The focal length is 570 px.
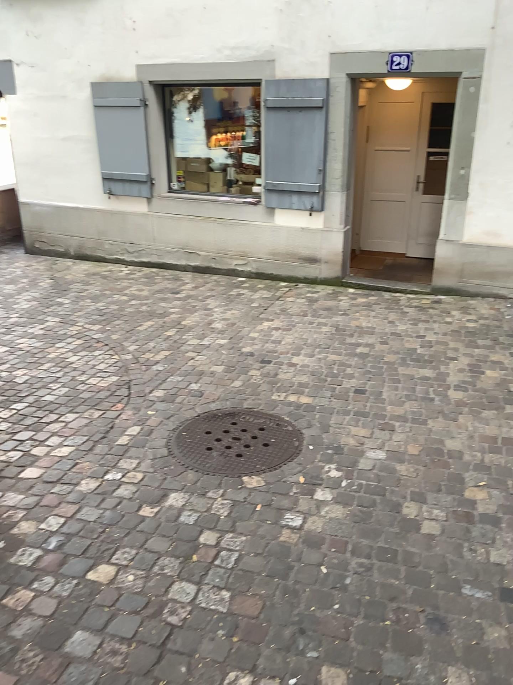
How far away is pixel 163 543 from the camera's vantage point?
90.4 inches

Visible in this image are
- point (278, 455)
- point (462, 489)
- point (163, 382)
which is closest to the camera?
point (462, 489)

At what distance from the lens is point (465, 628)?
1847 millimetres

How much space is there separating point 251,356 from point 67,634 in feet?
8.52

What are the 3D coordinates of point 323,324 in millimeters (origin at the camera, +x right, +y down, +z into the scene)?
(586, -97, 4906)

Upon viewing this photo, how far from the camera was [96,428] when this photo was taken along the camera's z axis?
10.8ft

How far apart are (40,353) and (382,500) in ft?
10.2

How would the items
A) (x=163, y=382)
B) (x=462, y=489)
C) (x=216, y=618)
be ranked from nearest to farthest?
(x=216, y=618), (x=462, y=489), (x=163, y=382)

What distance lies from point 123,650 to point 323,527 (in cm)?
92

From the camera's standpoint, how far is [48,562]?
2.21 m

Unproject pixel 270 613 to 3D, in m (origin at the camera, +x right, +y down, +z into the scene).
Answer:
(0.05, 0.94, 1.94)

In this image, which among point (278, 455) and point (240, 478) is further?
point (278, 455)

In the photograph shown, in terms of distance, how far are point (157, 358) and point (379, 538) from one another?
7.95ft

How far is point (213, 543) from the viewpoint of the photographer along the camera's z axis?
90.0 inches

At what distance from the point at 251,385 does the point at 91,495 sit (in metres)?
1.42

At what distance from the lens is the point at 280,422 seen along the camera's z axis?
3281mm

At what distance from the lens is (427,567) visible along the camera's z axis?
6.95 feet

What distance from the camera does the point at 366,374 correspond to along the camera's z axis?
387 centimetres

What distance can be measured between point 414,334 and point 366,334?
0.38m

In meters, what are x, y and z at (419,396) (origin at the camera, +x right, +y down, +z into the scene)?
(1.02, 0.38, 3.54)

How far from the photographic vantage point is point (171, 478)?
2750mm

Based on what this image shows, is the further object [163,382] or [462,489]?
[163,382]

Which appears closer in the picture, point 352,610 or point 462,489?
point 352,610
